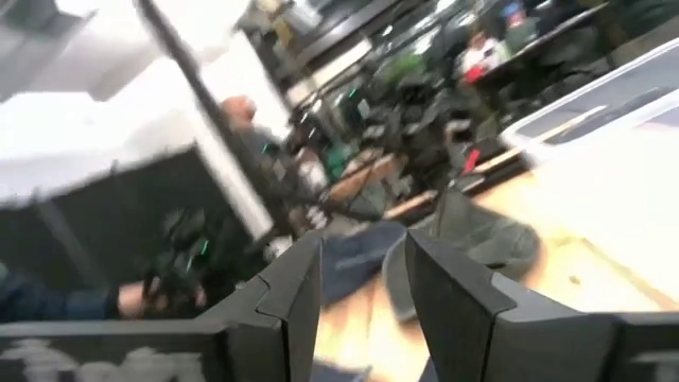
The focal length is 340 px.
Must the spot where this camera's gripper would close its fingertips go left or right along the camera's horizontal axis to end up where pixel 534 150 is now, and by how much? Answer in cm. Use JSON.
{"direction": "right", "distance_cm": 19.3}

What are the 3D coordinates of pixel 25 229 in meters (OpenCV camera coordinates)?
(-2.236, 0.273, 2.436)

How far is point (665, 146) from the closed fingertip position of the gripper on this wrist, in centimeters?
34.9

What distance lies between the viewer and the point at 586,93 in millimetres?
451

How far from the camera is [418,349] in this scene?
40.9cm

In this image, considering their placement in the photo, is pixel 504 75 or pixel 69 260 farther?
pixel 504 75

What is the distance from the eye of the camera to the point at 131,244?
2983 millimetres

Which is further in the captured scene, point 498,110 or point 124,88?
point 498,110

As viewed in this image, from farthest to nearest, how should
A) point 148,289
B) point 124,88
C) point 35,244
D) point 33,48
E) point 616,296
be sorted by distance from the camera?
point 124,88 → point 33,48 → point 35,244 → point 148,289 → point 616,296

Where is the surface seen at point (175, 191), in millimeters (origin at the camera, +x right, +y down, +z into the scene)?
(-1648, -1, 3469)

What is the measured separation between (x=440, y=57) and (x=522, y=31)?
1.01 meters

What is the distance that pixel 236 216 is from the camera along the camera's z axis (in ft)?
12.81

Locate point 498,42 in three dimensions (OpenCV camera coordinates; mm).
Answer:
(2001, -1863, 4284)

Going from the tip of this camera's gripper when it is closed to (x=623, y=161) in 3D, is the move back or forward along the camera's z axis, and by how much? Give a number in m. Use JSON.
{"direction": "forward", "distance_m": 0.204}

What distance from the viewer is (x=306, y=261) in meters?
0.08

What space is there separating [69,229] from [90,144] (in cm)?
103.9

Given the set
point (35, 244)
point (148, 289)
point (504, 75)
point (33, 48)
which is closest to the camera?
point (148, 289)

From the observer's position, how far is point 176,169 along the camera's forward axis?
357.0 cm

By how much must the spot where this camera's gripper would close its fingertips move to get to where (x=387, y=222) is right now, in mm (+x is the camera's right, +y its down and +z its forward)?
(95, 47, 629)

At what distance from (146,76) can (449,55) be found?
3.60m

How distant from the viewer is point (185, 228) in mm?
916

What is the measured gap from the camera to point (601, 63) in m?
4.16

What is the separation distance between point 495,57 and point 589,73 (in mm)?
1129

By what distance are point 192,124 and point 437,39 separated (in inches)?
125.49

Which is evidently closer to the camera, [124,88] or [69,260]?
[69,260]

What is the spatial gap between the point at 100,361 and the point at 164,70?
4.26m

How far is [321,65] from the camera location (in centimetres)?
424.2
